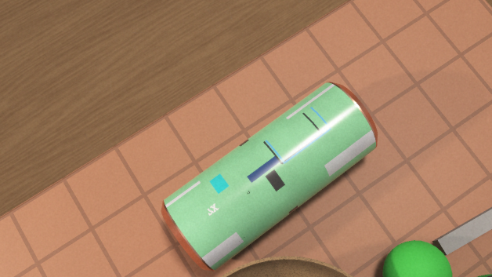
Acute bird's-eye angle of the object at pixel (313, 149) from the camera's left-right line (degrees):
36 deg
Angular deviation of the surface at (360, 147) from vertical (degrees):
32 deg
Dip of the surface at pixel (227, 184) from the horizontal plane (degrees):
13 deg
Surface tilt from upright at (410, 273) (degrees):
65 deg
